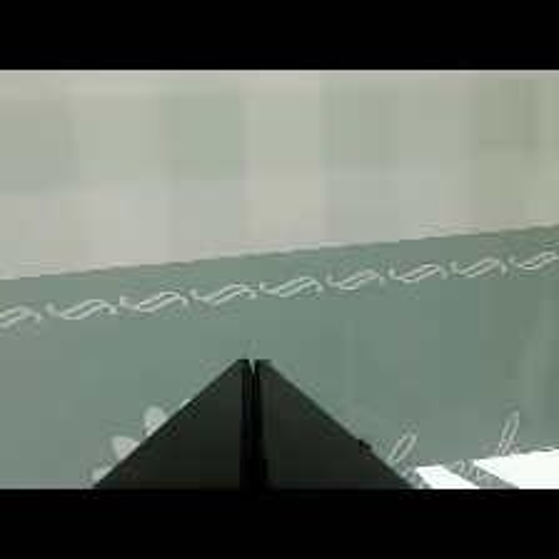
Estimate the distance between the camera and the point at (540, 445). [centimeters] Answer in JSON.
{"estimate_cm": 35.6}

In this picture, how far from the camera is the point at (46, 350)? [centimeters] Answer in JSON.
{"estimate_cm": 29.3}

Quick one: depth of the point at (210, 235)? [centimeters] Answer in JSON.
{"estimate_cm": 29.5}

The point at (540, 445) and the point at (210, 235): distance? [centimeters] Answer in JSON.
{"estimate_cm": 23.3}

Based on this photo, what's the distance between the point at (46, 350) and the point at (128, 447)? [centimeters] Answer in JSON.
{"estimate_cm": 6.6}

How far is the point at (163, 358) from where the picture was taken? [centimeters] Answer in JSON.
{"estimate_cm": 30.4}

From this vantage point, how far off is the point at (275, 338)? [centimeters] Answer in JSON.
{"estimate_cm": 31.3}

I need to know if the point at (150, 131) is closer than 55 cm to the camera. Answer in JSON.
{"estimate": true}

